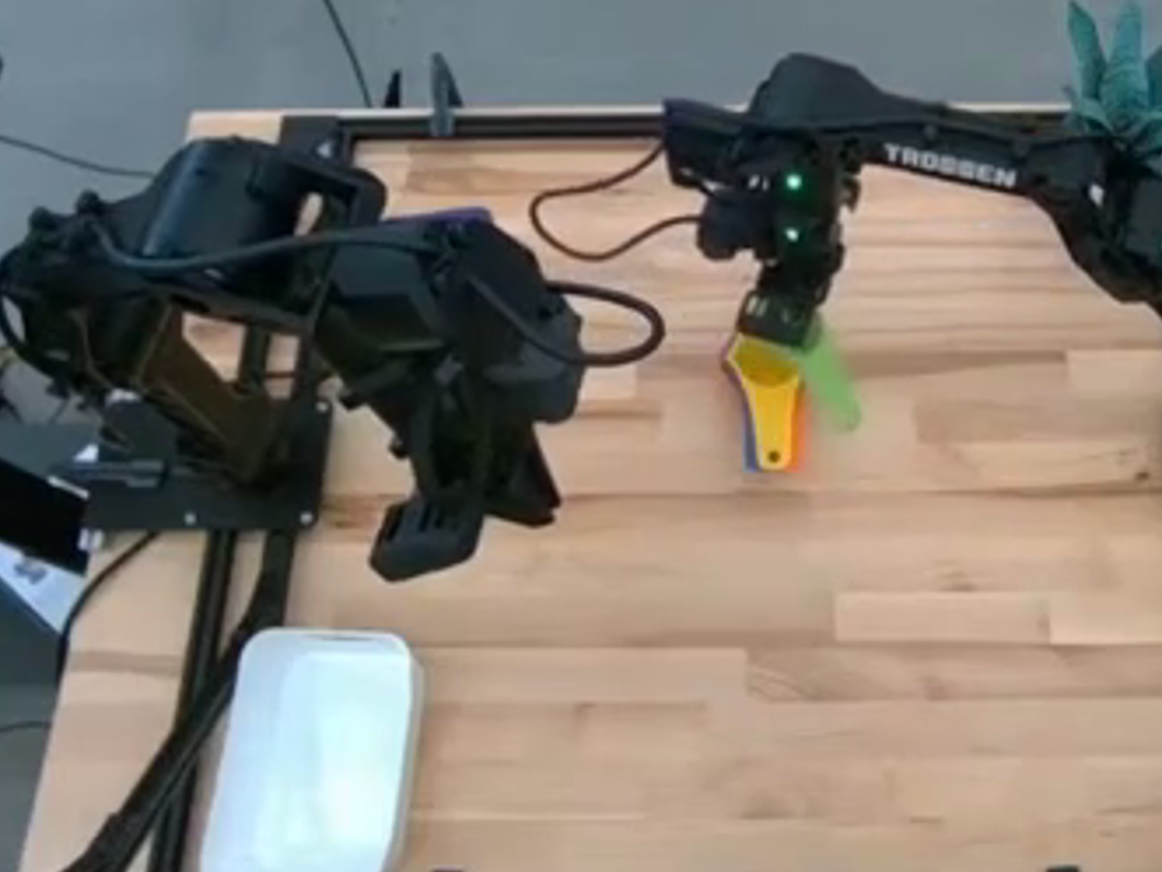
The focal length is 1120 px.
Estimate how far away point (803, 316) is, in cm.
86.8
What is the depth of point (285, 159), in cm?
49.9
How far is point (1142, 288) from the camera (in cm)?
77.3
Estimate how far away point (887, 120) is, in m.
0.759
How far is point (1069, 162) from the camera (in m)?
0.729
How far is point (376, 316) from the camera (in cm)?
48.7
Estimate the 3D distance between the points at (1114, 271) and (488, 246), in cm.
45.9
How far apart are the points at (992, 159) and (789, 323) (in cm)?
21.1
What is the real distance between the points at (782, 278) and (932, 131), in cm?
20.0
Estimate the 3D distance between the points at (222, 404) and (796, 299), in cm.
44.6
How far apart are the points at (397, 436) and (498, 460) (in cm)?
5.5
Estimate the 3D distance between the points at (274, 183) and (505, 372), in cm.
13.6
